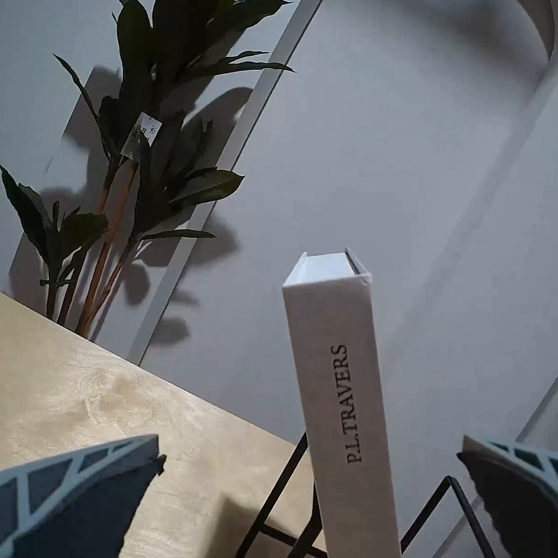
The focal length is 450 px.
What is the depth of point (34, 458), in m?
0.318
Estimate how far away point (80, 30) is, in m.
1.431
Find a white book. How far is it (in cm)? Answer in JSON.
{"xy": [327, 287], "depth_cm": 15.3}
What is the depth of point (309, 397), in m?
0.162
